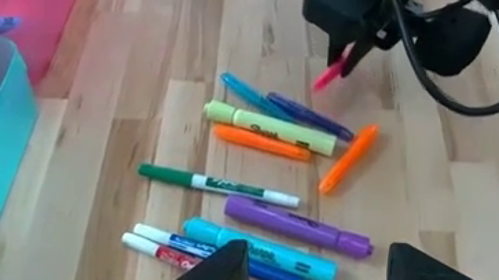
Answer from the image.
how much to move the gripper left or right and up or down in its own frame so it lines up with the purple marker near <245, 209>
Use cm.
Go 4.3 cm left and 8.1 cm down.
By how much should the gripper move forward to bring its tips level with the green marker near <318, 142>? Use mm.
Approximately 286 mm.
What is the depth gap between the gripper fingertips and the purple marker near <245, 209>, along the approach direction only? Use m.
Roughly 0.229 m ahead of the tips.
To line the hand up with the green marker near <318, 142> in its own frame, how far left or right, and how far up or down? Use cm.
Shift 1.7 cm right and 4.1 cm down.
